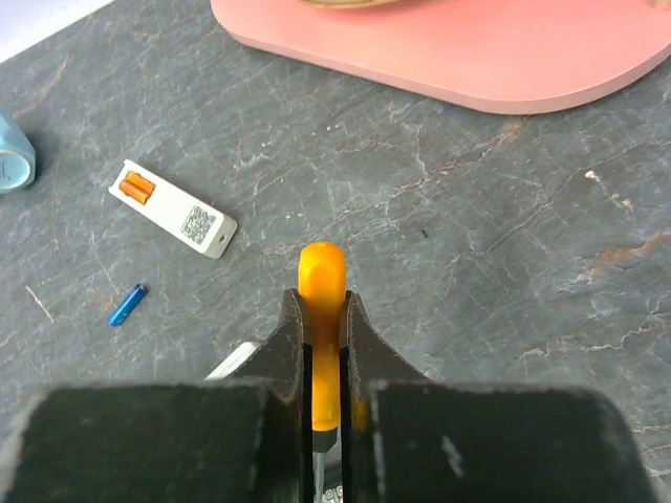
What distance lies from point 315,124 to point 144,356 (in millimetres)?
237

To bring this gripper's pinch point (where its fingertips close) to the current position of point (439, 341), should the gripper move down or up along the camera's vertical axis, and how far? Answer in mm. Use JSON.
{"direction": "down", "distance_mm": 35}

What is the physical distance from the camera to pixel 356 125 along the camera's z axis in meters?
0.313

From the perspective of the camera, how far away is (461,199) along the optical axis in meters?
0.264

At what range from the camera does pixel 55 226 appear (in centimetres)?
43.7

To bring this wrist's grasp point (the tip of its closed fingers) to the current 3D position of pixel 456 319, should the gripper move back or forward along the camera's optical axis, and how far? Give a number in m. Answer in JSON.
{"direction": "forward", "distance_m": 0.096}

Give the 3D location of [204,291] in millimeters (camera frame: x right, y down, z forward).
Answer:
(-103, 32, 329)

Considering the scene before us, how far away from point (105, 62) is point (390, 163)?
406 millimetres

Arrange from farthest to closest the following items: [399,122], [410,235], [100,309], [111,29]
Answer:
[111,29] > [100,309] > [399,122] > [410,235]

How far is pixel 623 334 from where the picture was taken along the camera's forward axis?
0.687 feet

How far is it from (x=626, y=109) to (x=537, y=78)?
5.7cm

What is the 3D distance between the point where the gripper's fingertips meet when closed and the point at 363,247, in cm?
13.7

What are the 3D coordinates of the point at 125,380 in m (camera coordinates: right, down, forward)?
(-0.173, 0.107, 0.338)

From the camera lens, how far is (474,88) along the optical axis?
0.251 m

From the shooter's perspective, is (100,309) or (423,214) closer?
(423,214)

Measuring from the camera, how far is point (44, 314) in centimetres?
40.4

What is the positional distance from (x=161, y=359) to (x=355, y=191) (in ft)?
0.671

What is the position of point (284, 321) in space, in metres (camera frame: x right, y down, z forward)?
(-0.014, 0.020, 0.121)

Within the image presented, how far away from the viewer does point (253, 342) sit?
29.8 cm

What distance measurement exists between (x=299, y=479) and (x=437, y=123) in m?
0.255

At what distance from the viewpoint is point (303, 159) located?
1.066ft

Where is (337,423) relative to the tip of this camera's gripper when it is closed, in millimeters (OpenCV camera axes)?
(4, 47, 6)

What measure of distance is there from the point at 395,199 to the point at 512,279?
0.092 m

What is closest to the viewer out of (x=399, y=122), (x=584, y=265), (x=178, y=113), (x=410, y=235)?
(x=584, y=265)

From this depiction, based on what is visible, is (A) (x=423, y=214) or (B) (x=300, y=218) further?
(B) (x=300, y=218)

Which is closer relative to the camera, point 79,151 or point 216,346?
point 216,346

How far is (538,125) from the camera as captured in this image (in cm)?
25.7
